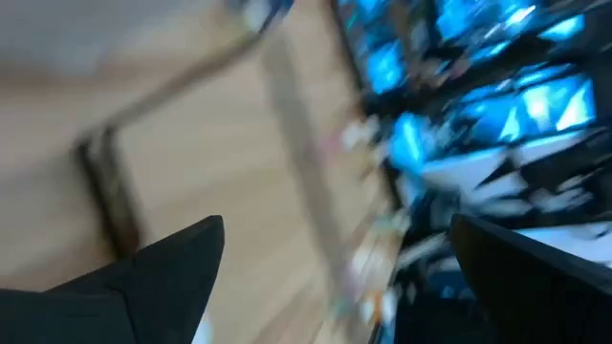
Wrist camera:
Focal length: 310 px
(1) Find the distance between the surface at (440, 219) and the camera.
[a] 1771 millimetres
[b] 1225 millimetres
[c] 847 millimetres
[d] 2560 millimetres
Solution: [c]
(2) Is the surface at (186, 176) nearer the camera than the surface at (134, 227), or is it the reverse?
[a] the surface at (186, 176)
[b] the surface at (134, 227)
Solution: [b]
(3) How far away does the surface at (297, 263) sit from the point where this was shot?
[a] 858 millimetres
[b] 432 millimetres
Solution: [b]
